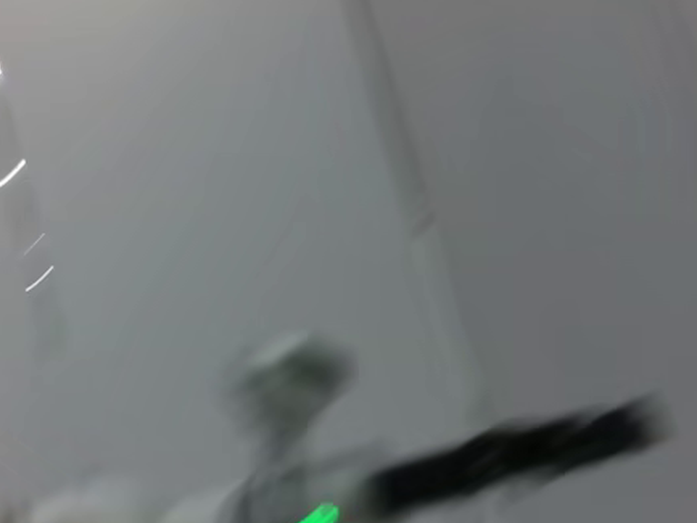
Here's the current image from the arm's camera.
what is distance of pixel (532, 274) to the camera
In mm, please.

About 806 millimetres.

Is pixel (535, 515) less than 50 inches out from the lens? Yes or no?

yes

